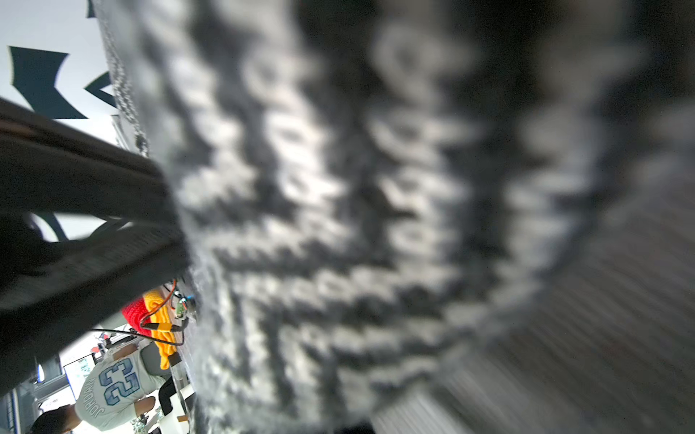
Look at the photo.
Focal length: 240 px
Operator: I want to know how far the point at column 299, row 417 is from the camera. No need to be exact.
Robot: Depth: 7 cm.
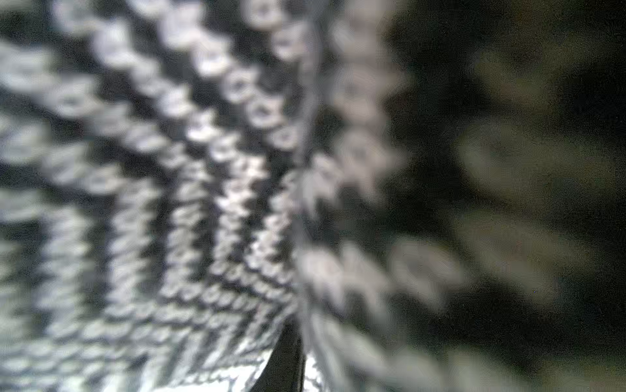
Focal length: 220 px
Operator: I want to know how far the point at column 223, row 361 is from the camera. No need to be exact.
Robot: Depth: 8 cm.
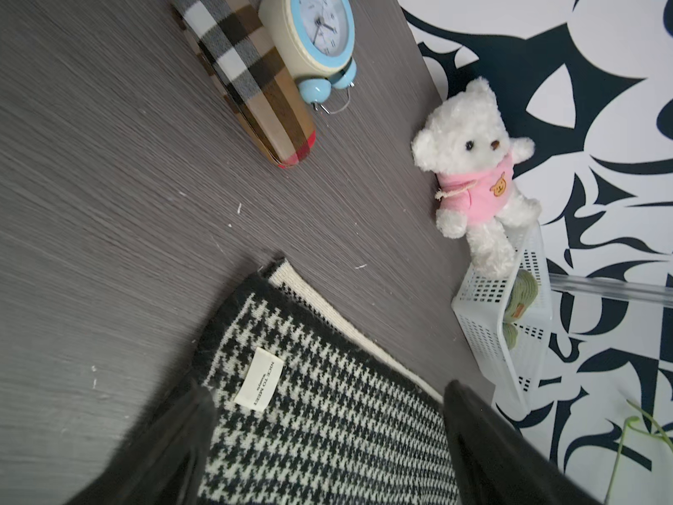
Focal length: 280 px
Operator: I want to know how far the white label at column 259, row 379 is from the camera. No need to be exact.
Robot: Depth: 29 cm.
